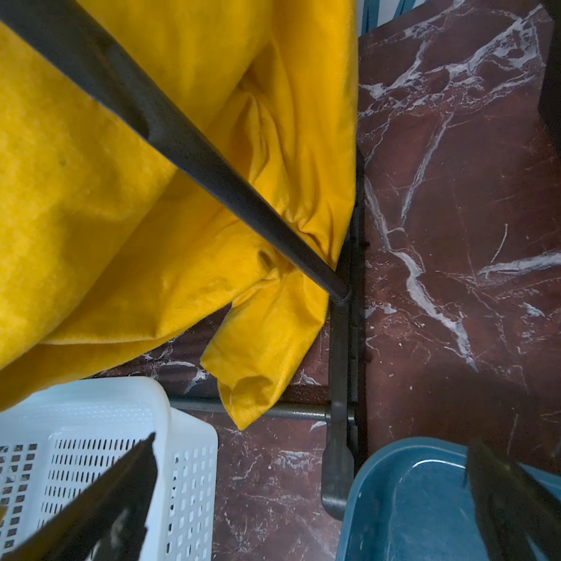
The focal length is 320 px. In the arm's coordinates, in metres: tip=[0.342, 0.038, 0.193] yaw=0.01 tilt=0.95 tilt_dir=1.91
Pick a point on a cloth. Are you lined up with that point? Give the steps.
Cloth: at (51, 252)
Going straight down, the gripper lands at: (387, 441)
Error right in the picture ≈ -0.071 m
Error up in the picture ≈ 0.056 m
Picture right, in the arm's axes = (cos(yaw), sin(yaw)) = (cos(0.01), sin(0.01)) = (1.000, 0.010)
Picture up, in the arm's axes = (-sin(yaw), cos(yaw)) = (-0.010, 1.000)
Move = error right × picture right + error up × picture up = -0.071 × (1.000, 0.010) + 0.056 × (-0.010, 1.000) = (-0.072, 0.055) m
New position = tip + move = (0.342, 0.038) + (-0.072, 0.055) = (0.270, 0.093) m
Distance to move = √((-0.072)² + 0.055²) = 0.091 m
Lined up (within 0.02 m)? 0.091 ≥ 0.02, so no
